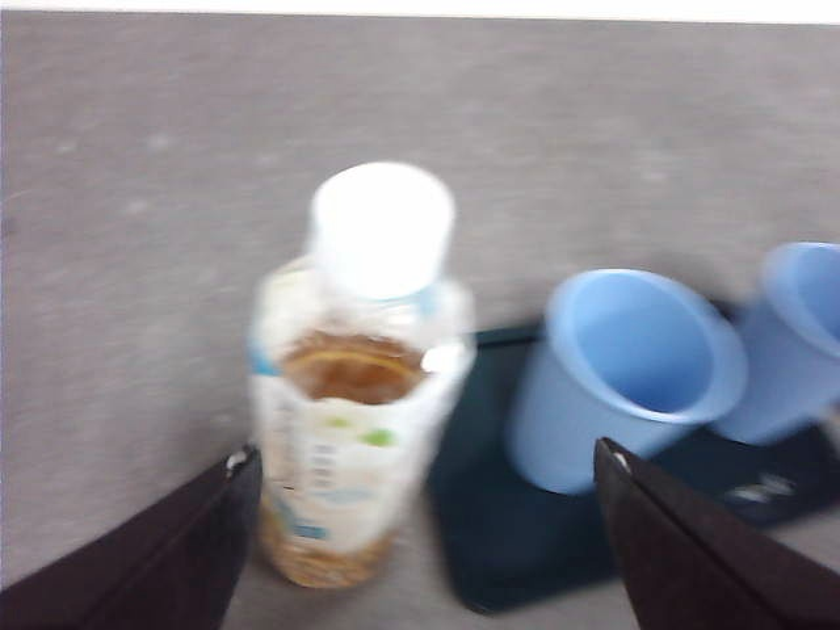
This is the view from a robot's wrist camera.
For the jaws to point directly at the white cap, the camera frame direction is up.
The approach depth from the fingertips to the white cap is about 1.3 inches.
In this image, the bottle sits on the gripper's left.
To line the gripper up with the white cap, it needs to move 0.5 inches to the left.
